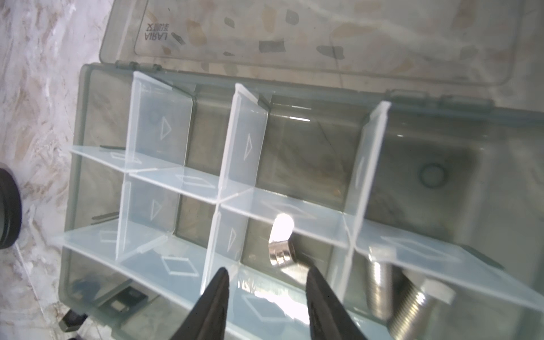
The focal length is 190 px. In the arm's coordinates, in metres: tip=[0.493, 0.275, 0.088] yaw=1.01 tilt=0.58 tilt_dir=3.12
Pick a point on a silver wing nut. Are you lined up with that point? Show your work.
Silver wing nut: at (281, 246)
Spot straight below the gripper: (290, 243)
Gap right in the picture ≈ -0.006 m
Gap up in the picture ≈ -0.003 m
Picture right, in the arm's axes = (cos(yaw), sin(yaw)) = (cos(1.01), sin(1.01)) = (0.532, 0.847)
Picture up, in the arm's axes = (-sin(yaw), cos(yaw)) = (-0.847, 0.532)
Move = gap right · picture right + gap up · picture up = -0.006 · (0.532, 0.847) + (-0.003) · (-0.847, 0.532) = (-0.001, -0.007) m
New position = tip + move = (0.493, 0.275) + (-0.001, -0.007) = (0.492, 0.268) m
Distance to move = √((-0.001)² + (-0.007)²) = 0.007 m
Lined up (within 0.02 m)? 0.007 < 0.02, so yes
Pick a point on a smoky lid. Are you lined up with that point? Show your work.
Smoky lid: at (264, 34)
Spot straight below the gripper: (290, 243)
Gap right in the picture ≈ -0.022 m
Gap up in the picture ≈ 0.154 m
Picture right, in the arm's axes = (cos(yaw), sin(yaw)) = (cos(1.01), sin(1.01)) = (0.532, 0.847)
Picture up, in the arm's axes = (-sin(yaw), cos(yaw)) = (-0.847, 0.532)
Move = gap right · picture right + gap up · picture up = -0.022 · (0.532, 0.847) + 0.154 · (-0.847, 0.532) = (-0.142, 0.063) m
New position = tip + move = (0.493, 0.275) + (-0.142, 0.063) = (0.351, 0.338) m
Distance to move = √((-0.142)² + 0.063²) = 0.155 m
Lined up (within 0.02 m)? 0.155 ≥ 0.02, so no
